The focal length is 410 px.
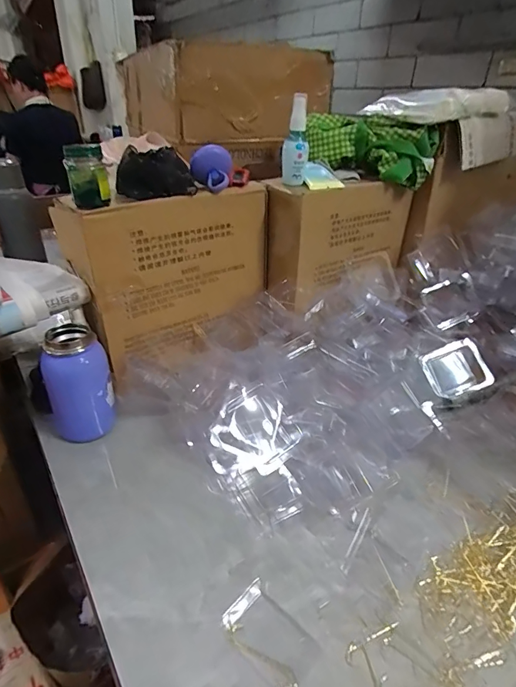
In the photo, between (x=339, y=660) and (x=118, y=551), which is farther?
(x=118, y=551)

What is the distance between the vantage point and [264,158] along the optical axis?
2.701ft

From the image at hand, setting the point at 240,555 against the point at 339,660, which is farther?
the point at 240,555

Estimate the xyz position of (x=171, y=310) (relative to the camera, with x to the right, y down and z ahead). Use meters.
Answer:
(-0.130, -0.050, 0.610)

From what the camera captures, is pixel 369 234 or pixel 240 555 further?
pixel 369 234

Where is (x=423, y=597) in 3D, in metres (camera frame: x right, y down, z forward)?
(0.150, 0.230, 0.369)

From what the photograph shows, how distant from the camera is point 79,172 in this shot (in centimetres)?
47.1

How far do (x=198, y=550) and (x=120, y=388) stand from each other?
0.859 ft

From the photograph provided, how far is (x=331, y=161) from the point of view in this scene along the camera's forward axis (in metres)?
0.712

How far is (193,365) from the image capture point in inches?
23.43

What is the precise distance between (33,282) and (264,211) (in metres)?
0.350

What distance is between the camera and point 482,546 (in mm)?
407

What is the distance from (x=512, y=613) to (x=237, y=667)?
0.797 feet

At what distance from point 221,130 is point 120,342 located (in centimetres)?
46.0

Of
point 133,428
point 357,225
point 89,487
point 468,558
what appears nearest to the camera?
point 468,558

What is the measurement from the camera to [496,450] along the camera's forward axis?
0.530 metres

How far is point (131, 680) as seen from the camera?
12.25 inches

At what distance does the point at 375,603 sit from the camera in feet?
1.196

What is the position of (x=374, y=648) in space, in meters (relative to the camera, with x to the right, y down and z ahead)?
(0.096, 0.251, 0.335)

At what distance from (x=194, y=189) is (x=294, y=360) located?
0.279 m

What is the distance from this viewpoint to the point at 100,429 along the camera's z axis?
1.725 feet

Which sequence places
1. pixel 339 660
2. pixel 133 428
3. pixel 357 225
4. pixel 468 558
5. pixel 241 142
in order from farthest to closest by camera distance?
pixel 241 142
pixel 357 225
pixel 133 428
pixel 468 558
pixel 339 660

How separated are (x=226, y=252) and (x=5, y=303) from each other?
302 mm
